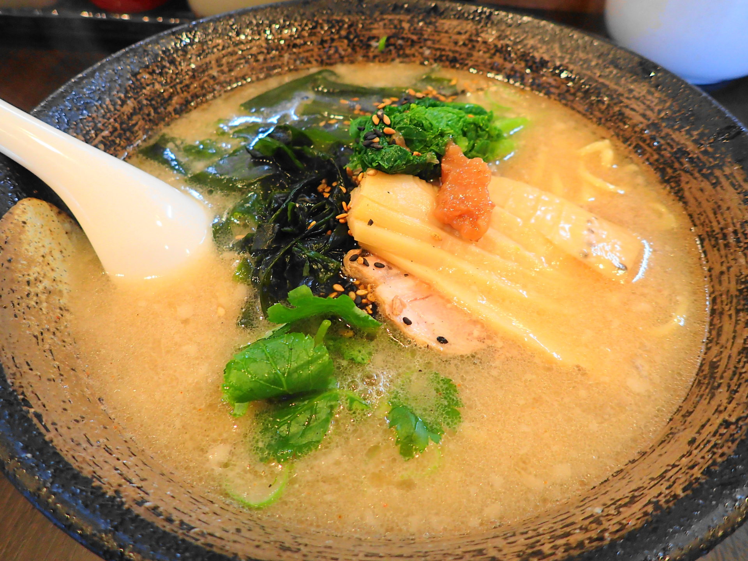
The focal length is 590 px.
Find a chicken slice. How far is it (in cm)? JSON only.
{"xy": [418, 307], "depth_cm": 16.6}
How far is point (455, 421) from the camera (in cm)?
14.9
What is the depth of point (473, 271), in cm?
16.6
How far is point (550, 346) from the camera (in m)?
0.16
